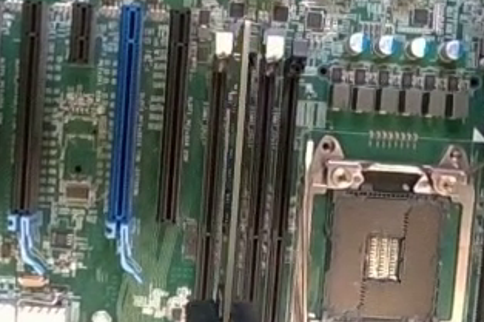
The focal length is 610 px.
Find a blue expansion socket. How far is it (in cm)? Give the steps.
Position in the image: (130, 33)
Edges: (123, 268), (124, 6)
Size in pixels = sqrt((124 - 123)^2 + (268 - 6)^2) = 262 px
Actual size ≈ 10.7 cm
Depth = focal length * actual size / size in pixels = 610 * 10.7 / 262 = 24.9 cm
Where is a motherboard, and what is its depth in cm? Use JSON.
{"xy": [130, 116], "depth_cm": 25.2}
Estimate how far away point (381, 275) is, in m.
0.265
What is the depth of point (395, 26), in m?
0.260
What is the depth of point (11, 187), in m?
0.258
